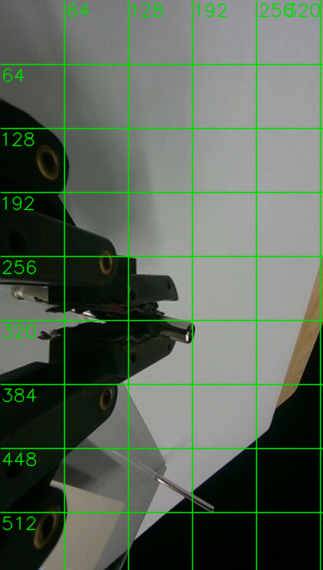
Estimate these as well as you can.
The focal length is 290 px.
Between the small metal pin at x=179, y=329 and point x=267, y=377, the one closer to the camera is the small metal pin at x=179, y=329.
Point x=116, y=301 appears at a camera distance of 3.1 inches.
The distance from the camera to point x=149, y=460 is 11.8 inches.
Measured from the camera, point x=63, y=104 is 3.5 inches away.
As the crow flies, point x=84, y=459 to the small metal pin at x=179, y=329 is 7.2 inches.
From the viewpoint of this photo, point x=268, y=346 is 11.9 inches away.
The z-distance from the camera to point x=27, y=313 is 4.2 inches.
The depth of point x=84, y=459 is 8.5 inches.
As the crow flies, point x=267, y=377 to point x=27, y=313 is 13.0 inches.
